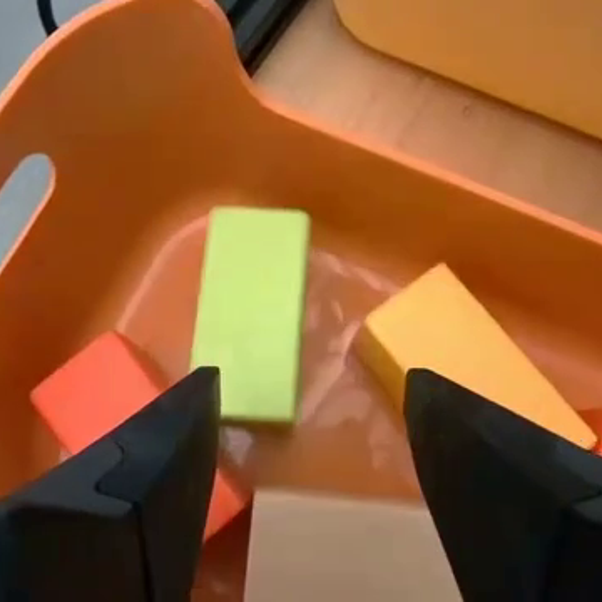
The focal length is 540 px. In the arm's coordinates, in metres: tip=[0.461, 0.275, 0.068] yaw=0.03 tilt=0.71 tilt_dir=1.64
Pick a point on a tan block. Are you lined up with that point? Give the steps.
Tan block: at (318, 544)
Where the gripper would land if it went straight down: (305, 439)
Gap right in the image ≈ 0.001 m
Gap up in the image ≈ -0.028 m
Image right, in the arm's axes = (cos(yaw), sin(yaw)) = (cos(0.03), sin(0.03)) = (1.000, 0.030)
Image up, in the arm's axes = (-sin(yaw), cos(yaw)) = (-0.030, 1.000)
Move = gap right × image right + gap up × image up = 0.001 × (1.000, 0.030) + (-0.028) × (-0.030, 1.000) = (0.002, -0.028) m
New position = tip + move = (0.461, 0.275) + (0.002, -0.028) = (0.463, 0.247) m
Distance to move = √(0.002² + (-0.028)²) = 0.028 m
Lined up (within 0.02 m)? 0.028 ≥ 0.02, so no
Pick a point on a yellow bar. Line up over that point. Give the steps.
Yellow bar: at (469, 352)
Where the gripper would land if it went straight down: (305, 439)
Gap right in the image ≈ 0.043 m
Gap up in the image ≈ 0.019 m
Image right, in the arm's axes = (cos(yaw), sin(yaw)) = (cos(0.03), sin(0.03)) = (1.000, 0.030)
Image up, in the arm's axes = (-sin(yaw), cos(yaw)) = (-0.030, 1.000)
Move = gap right × image right + gap up × image up = 0.043 × (1.000, 0.030) + 0.019 × (-0.030, 1.000) = (0.042, 0.020) m
New position = tip + move = (0.461, 0.275) + (0.042, 0.020) = (0.503, 0.295) m
Distance to move = √(0.042² + 0.020²) = 0.047 m
Lined up to begin with (within 0.02 m)? 0.047 ≥ 0.02, so no
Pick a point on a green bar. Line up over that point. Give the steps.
Green bar: at (251, 311)
Where the gripper would land if it went straight down: (305, 439)
Gap right in the image ≈ -0.015 m
Gap up in the image ≈ 0.030 m
Image right, in the arm's axes = (cos(yaw), sin(yaw)) = (cos(0.03), sin(0.03)) = (1.000, 0.030)
Image up, in the arm's axes = (-sin(yaw), cos(yaw)) = (-0.030, 1.000)
Move = gap right × image right + gap up × image up = -0.015 × (1.000, 0.030) + 0.030 × (-0.030, 1.000) = (-0.016, 0.030) m
New position = tip + move = (0.461, 0.275) + (-0.016, 0.030) = (0.445, 0.305) m
Distance to move = √((-0.016)² + 0.030²) = 0.034 m
Lined up to begin with (within 0.02 m)? 0.034 ≥ 0.02, so no
